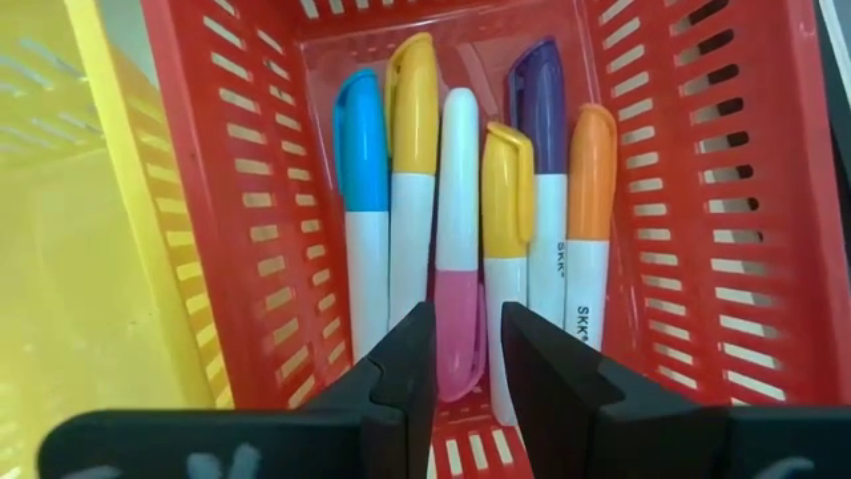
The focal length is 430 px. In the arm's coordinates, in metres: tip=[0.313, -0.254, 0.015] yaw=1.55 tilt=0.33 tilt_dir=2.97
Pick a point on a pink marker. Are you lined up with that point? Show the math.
Pink marker: at (458, 240)
Spot straight below the gripper: (463, 307)
Offset right in the picture ≈ -0.001 m
Offset up in the picture ≈ 0.019 m
Picture right, in the arm's axes = (cos(yaw), sin(yaw)) = (cos(1.55), sin(1.55)) = (0.021, 1.000)
Picture up, in the arm's axes = (-sin(yaw), cos(yaw)) = (-1.000, 0.021)
Move = offset right × picture right + offset up × picture up = -0.001 × (0.021, 1.000) + 0.019 × (-1.000, 0.021) = (-0.019, -0.001) m
Goal = tip + move = (0.313, -0.254) + (-0.019, -0.001) = (0.294, -0.255) m
Distance to move = √((-0.019)² + (-0.001)²) = 0.019 m
Lined up (within 0.02 m)? 0.019 < 0.02, so yes
